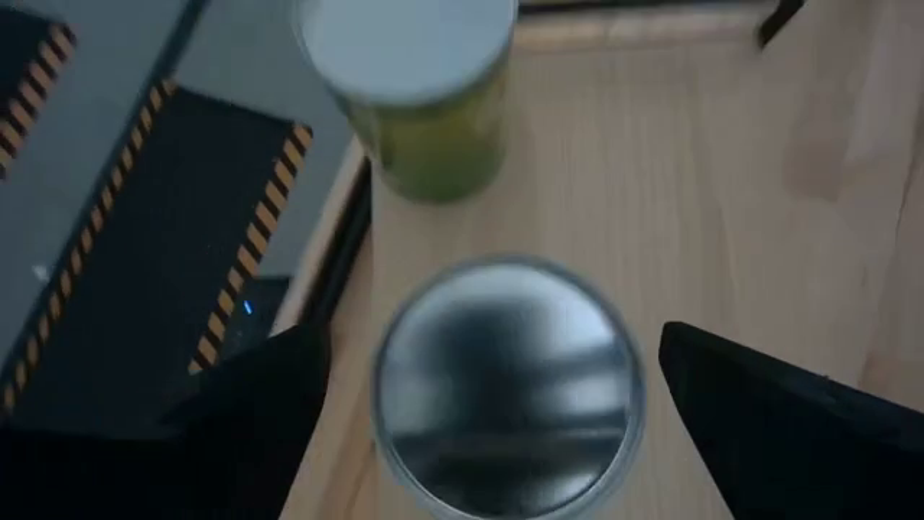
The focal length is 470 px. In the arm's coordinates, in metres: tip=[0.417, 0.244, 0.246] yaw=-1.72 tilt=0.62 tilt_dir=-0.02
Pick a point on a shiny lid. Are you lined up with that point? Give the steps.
Shiny lid: pixel (508, 389)
Where the gripper would land, going straight down: (508, 347)
Gap right in the image ≈ 0.000 m
Gap up in the image ≈ -0.009 m
Image right, in the arm's axes = (cos(yaw), sin(yaw)) = (cos(-1.72), sin(-1.72)) = (-0.149, -0.989)
Image up, in the arm's axes = (-sin(yaw), cos(yaw)) = (0.989, -0.149)
Move = gap right · image right + gap up · image up = 0.000 · (-0.149, -0.989) + (-0.009) · (0.989, -0.149) = (-0.009, 0.001) m
New position = tip + move = (0.417, 0.244) + (-0.009, 0.001) = (0.408, 0.245) m
Length of the move = √((-0.009)² + 0.001²) = 0.009 m
Lined up (within 0.02 m)? 0.009 < 0.02, so yes
